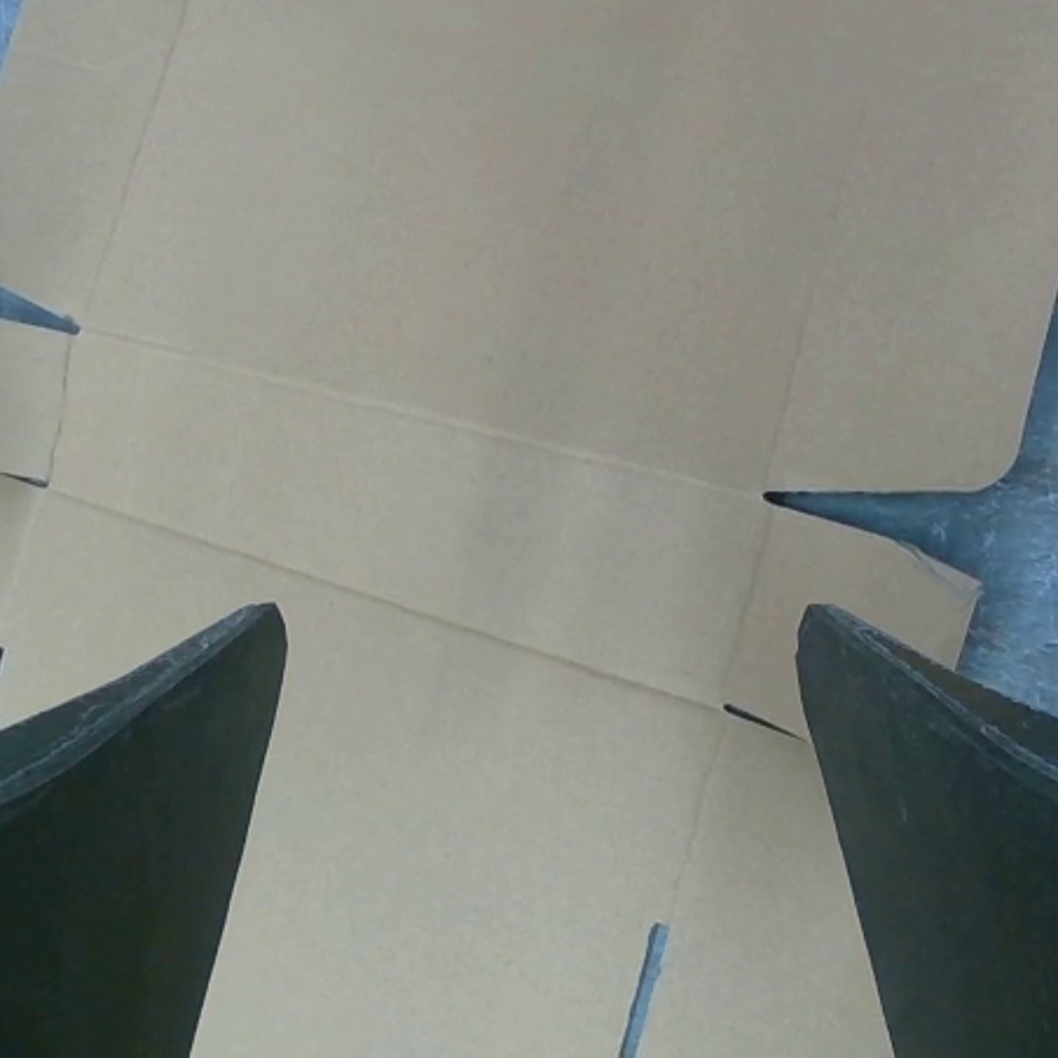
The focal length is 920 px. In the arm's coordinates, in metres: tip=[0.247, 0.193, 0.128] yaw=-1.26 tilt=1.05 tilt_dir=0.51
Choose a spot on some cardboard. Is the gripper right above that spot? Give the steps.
Cardboard: pixel (473, 256)
Going straight down, the gripper lands at: (678, 632)
Error right in the picture ~ -0.062 m
Error up in the picture ~ 0.119 m
Picture right, in the arm's axes = (cos(yaw), sin(yaw)) = (cos(-1.26), sin(-1.26)) = (0.306, -0.952)
Picture up, in the arm's axes = (-sin(yaw), cos(yaw)) = (0.952, 0.306)
Move = error right * picture right + error up * picture up = -0.062 * (0.306, -0.952) + 0.119 * (0.952, 0.306) = (0.094, 0.095) m
Target = tip + move = (0.247, 0.193) + (0.094, 0.095) = (0.341, 0.288) m
Distance to move = sqrt(0.094**2 + 0.095**2) = 0.134 m
Lined up (within 0.02 m)? 0.134 >= 0.02, so no
